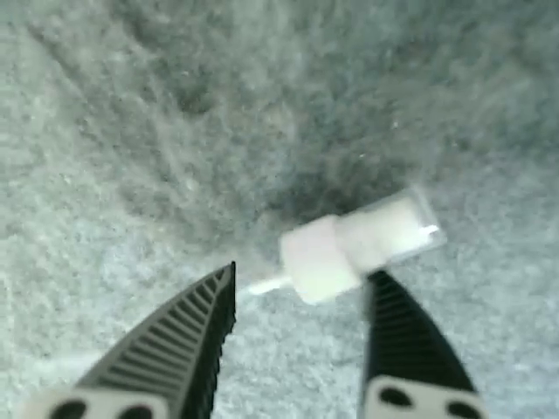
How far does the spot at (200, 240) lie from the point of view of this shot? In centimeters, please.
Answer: Maybe 14.0 centimeters.
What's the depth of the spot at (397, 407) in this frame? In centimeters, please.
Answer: The camera is 7.0 centimeters from the spot at (397, 407).
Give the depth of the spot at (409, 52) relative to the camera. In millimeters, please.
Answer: Somewhere near 103 millimeters.
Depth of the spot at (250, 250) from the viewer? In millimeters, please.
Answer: 137 millimeters from the camera.
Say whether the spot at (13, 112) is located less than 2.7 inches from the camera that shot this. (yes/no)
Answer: no
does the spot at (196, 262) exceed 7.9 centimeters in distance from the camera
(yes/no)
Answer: yes
